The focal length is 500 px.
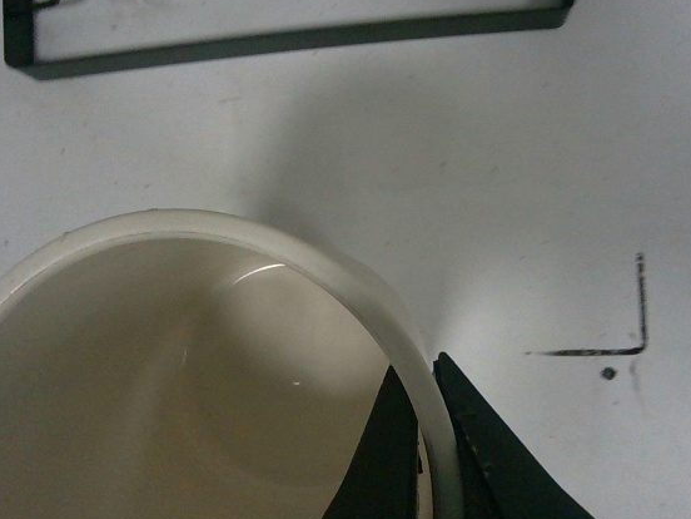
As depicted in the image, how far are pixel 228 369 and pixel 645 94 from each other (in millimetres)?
176

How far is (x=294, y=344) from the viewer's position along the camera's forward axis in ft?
0.518

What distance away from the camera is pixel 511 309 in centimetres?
18.3

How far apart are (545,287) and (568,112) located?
0.066 metres

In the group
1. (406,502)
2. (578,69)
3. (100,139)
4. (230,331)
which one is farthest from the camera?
(100,139)

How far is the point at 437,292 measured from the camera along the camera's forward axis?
7.38 inches

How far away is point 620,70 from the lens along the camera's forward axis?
0.179m

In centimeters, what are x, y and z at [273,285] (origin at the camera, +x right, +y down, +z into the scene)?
(-2.3, 0.8, 15.8)

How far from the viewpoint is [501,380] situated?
183mm

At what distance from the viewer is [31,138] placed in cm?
21.8

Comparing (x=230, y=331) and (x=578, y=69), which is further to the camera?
(x=578, y=69)

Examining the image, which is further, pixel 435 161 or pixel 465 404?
pixel 435 161

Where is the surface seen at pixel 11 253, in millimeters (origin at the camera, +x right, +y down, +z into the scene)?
(-145, -2, 218)

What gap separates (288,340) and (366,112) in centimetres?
9.4

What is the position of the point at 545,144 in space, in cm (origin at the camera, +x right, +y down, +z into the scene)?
(7.5, -4.3, 18.3)

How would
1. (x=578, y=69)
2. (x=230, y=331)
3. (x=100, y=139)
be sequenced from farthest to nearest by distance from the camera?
1. (x=100, y=139)
2. (x=578, y=69)
3. (x=230, y=331)

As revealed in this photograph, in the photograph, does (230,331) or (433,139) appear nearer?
(230,331)

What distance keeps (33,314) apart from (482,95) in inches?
6.40

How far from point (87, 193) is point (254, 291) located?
0.344 feet

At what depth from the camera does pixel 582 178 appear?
0.591ft

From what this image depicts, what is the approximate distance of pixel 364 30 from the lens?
19.1 centimetres

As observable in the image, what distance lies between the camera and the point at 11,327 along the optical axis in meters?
0.085

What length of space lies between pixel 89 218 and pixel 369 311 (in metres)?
0.177
